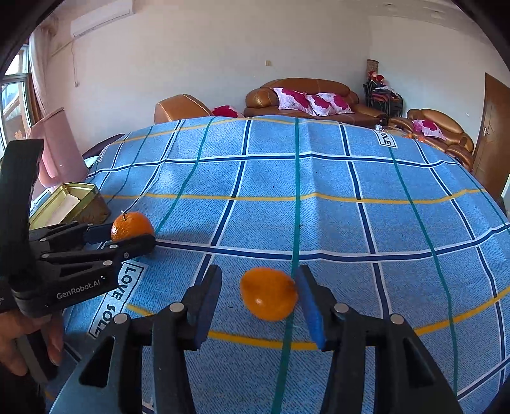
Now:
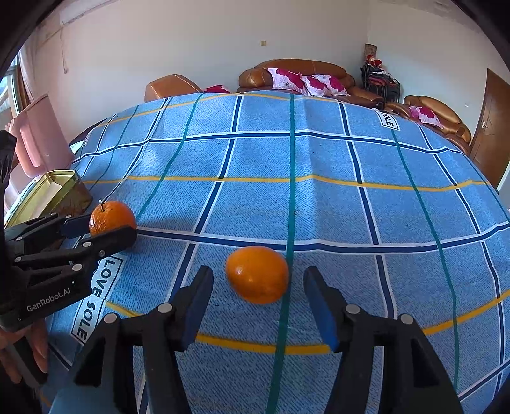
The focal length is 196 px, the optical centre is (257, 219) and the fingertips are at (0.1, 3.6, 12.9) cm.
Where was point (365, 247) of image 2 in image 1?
[362, 256]
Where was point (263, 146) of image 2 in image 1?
[271, 168]
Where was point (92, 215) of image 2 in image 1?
[115, 224]
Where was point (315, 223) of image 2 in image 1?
[317, 236]
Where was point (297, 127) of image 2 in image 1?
[302, 150]
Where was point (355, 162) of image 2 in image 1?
[355, 180]
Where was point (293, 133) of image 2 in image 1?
[298, 155]
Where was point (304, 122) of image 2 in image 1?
[308, 144]
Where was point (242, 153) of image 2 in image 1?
[252, 174]
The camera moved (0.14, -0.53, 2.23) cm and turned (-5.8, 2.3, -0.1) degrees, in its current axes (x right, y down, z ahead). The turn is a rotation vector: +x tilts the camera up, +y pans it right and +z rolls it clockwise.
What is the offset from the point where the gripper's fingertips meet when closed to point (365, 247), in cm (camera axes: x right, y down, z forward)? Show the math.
Same point in image 1: (362, 256)
Lens distortion: too large to triangulate
Estimated depth: about 14.3 cm
Right of the camera: about 8.9 cm
Down from the camera: about 2.3 cm
Offset = (right, down, depth) - fingertips = (8.9, 2.3, 14.3) - (0.1, 3.6, 12.9) = (8.8, -1.3, 1.4) cm
Between the fingers? no
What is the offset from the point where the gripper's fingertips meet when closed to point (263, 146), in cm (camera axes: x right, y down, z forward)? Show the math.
Same point in image 1: (271, 168)
Lens distortion: small
With the camera's turn undone = (271, 168) rotated by (5.8, -2.3, 0.1) degrees = (264, 146)
Disparity in x = 264 - 263 = 1 px, too small to triangulate
Estimated depth: about 23.3 cm
Right of the camera: about 0.7 cm
Down from the camera: about -9.0 cm
Offset = (right, down, depth) - fingertips = (0.7, -9.0, 23.3) - (0.1, 3.6, 12.9) = (0.6, -12.6, 10.4) cm
Between the fingers? no
